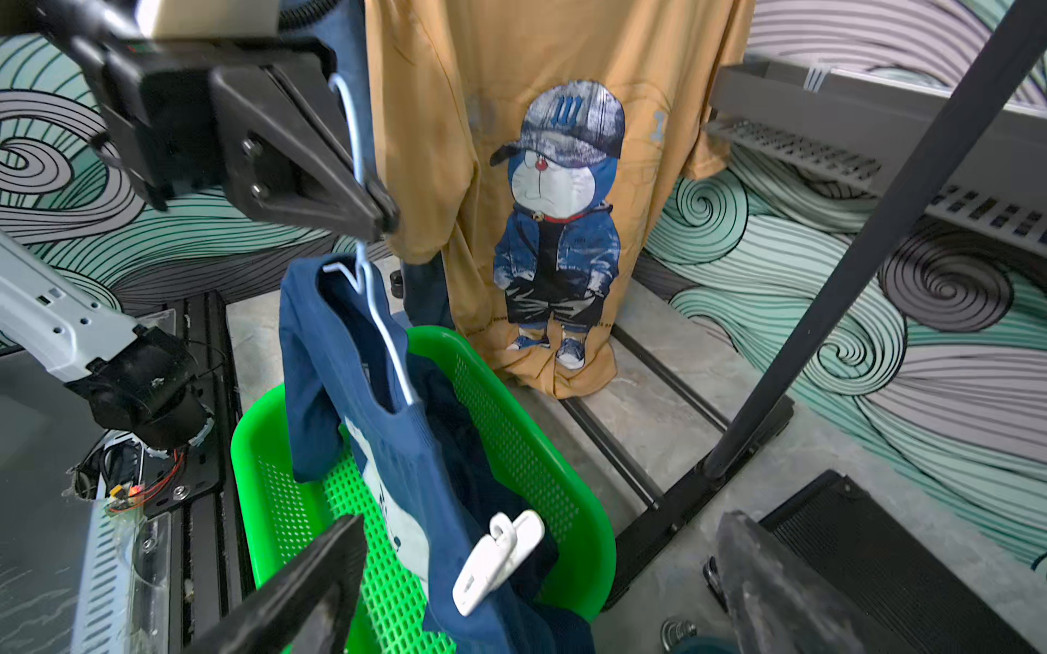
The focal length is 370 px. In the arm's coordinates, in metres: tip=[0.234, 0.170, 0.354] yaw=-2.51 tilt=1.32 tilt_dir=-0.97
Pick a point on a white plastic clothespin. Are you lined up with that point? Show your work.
White plastic clothespin: pixel (499, 552)
Going straight down, the gripper lands at: (512, 639)
Error right in the image ≈ -0.008 m
Error up in the image ≈ 0.020 m
Image right, in the arm's axes = (cos(yaw), sin(yaw)) = (cos(-2.51), sin(-2.51)) = (-0.807, -0.590)
Image up, in the arm's axes = (-sin(yaw), cos(yaw)) = (0.590, -0.807)
Move = error right * image right + error up * image up = -0.008 * (-0.807, -0.590) + 0.020 * (0.590, -0.807) = (0.018, -0.011) m
Target = tip + move = (0.234, 0.170) + (0.018, -0.011) = (0.252, 0.159) m
Length of the move = sqrt(0.018^2 + (-0.011)^2) = 0.021 m
Lined up (within 0.02 m)? 0.021 >= 0.02, so no
